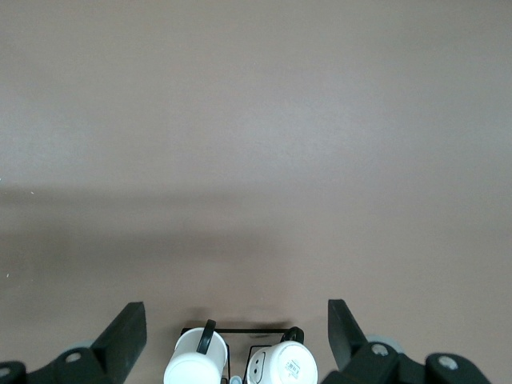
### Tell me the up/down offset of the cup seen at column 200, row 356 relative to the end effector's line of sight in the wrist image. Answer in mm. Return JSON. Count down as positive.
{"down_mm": 225}

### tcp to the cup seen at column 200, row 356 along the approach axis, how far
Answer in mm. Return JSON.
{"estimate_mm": 284}

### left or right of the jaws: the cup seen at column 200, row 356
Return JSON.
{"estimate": "left"}

